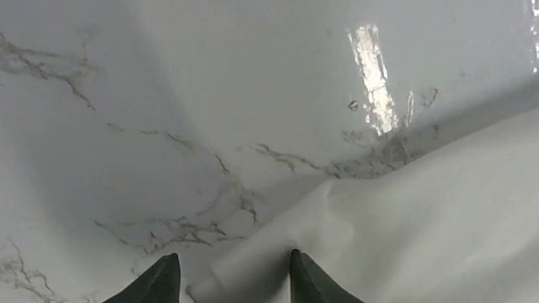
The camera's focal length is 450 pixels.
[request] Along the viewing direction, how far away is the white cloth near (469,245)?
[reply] 17.4cm
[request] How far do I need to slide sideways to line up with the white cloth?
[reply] Right: 9.2cm
